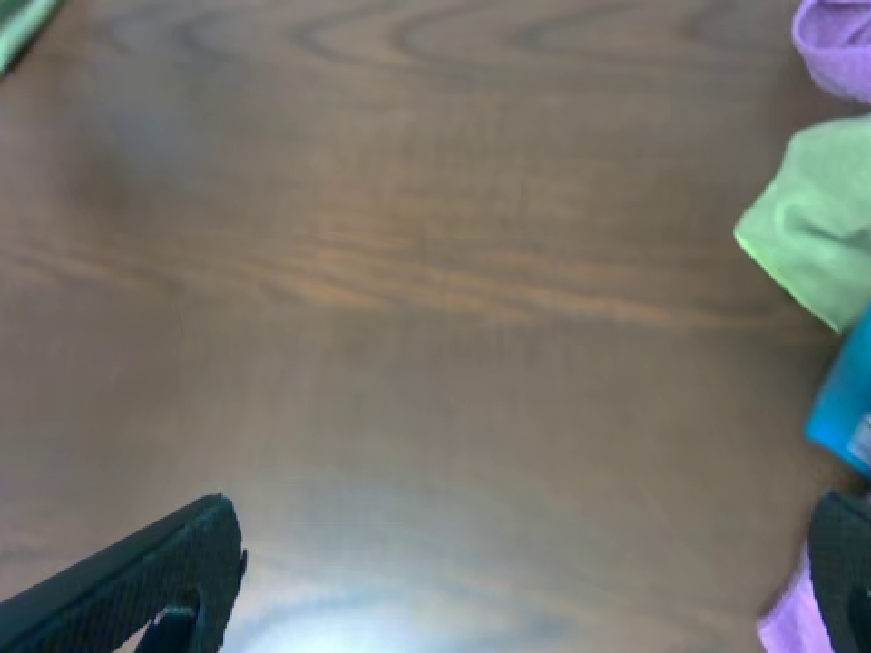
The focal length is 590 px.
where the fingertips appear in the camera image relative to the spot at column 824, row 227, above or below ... below
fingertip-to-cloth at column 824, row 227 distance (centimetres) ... 33.5
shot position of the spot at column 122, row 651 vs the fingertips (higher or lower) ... lower
